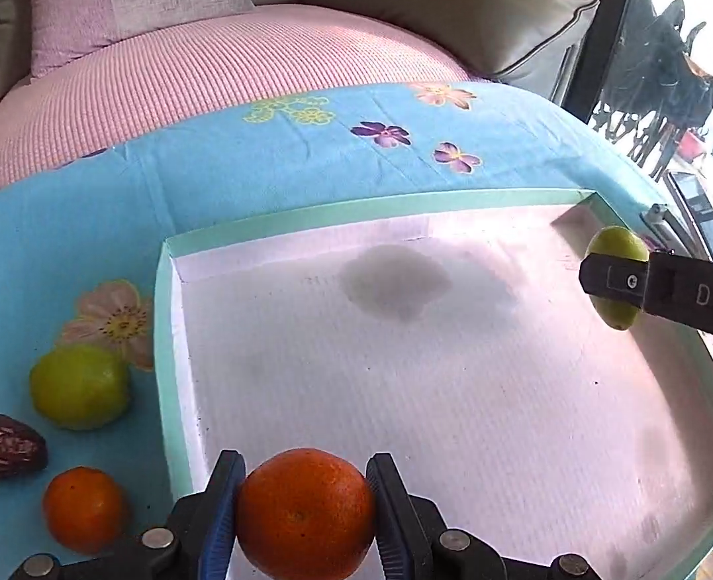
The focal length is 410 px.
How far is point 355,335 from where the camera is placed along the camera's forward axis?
193 millimetres

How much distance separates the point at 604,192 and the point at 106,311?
16.04 inches

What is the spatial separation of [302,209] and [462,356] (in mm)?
107

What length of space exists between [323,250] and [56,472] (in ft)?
0.582

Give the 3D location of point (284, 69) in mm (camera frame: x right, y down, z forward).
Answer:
(-74, -259, 420)

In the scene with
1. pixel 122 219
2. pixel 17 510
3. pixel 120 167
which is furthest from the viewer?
pixel 120 167

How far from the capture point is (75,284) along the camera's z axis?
7.86 inches

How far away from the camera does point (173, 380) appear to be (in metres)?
0.140

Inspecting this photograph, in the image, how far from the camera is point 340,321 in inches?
7.74

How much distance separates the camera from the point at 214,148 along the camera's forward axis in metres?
0.290

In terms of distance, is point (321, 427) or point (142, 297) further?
point (142, 297)

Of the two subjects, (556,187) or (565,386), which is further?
(556,187)

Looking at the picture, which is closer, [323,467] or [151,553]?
[151,553]

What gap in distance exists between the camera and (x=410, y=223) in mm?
230

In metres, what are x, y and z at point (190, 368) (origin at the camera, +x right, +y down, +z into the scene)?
(-0.075, 0.035, 0.171)

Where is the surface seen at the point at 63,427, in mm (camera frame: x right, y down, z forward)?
(-136, 60, 145)

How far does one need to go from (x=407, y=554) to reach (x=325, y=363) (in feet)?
0.387

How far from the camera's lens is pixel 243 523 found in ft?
0.280

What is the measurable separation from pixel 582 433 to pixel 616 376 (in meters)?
0.050

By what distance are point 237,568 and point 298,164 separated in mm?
253

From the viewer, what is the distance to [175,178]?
26.4cm

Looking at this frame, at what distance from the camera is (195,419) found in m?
0.154

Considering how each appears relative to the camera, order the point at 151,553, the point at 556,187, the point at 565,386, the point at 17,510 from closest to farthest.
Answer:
the point at 151,553
the point at 17,510
the point at 565,386
the point at 556,187
